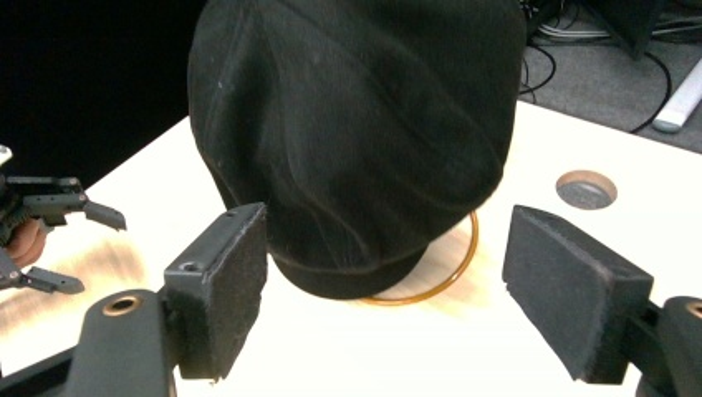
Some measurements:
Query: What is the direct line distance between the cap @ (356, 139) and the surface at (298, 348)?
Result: Straight line: 22.8 centimeters.
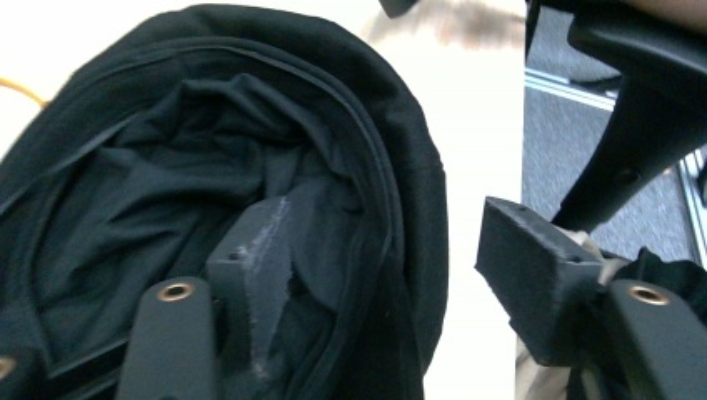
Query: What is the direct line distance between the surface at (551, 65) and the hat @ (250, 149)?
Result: Straight line: 143.6 centimeters.
